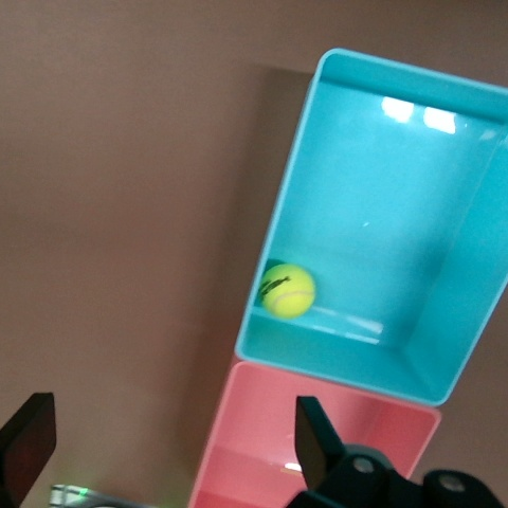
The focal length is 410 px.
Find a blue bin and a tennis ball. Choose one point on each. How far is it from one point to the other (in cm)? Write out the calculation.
Blue bin: pixel (409, 209), depth ≈ 48.5 cm
Tennis ball: pixel (286, 285), depth ≈ 46.9 cm
Offset across the image ≈ 17.4 cm
Depth offset = 48.5 - 46.9 = 1.6 cm
Total distance = √(offset across the image² + depth offset²) = √(17.4² + 1.6²) = 17.5 cm
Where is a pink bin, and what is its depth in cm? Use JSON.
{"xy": [249, 470], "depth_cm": 62.2}
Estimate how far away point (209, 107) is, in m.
0.467
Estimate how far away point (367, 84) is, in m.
0.429
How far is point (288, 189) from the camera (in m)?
0.491
